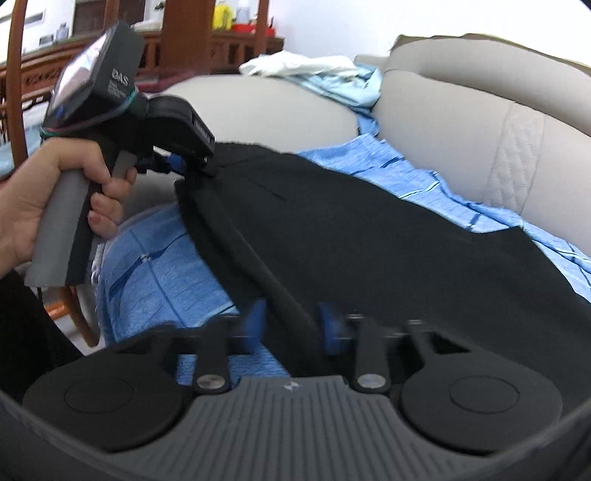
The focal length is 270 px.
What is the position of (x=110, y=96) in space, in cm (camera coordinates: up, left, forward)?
(8.0, 10.5, 12.0)

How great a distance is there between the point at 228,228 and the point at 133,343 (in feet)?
0.41

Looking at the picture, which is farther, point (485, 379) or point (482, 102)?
point (482, 102)

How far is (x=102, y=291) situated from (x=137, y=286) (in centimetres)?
6.0

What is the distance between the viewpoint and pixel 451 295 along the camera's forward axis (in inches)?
6.10

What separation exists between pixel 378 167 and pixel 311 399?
1.647ft

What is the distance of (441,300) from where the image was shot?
15.2 cm

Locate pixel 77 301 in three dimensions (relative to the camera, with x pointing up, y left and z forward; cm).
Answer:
(-16.6, 53.8, 52.6)

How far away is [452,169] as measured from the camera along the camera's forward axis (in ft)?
1.46

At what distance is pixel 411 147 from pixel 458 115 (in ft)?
0.40

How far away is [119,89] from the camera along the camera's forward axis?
0.13 meters

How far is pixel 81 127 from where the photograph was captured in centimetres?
12.9

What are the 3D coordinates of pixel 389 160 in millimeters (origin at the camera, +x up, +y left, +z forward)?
(143, -187, 499)

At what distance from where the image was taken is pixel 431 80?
482 millimetres

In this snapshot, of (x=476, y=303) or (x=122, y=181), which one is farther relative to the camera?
(x=122, y=181)

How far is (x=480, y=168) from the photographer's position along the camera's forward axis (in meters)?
0.40

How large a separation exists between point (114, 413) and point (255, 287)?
12.1 cm

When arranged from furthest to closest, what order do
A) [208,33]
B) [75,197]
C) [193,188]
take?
[208,33]
[193,188]
[75,197]

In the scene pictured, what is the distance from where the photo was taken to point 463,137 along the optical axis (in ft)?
1.39

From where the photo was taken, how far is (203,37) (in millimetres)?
526

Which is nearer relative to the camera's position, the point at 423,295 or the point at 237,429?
the point at 237,429

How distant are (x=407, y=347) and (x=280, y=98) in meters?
0.49

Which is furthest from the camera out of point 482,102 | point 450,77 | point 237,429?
point 450,77
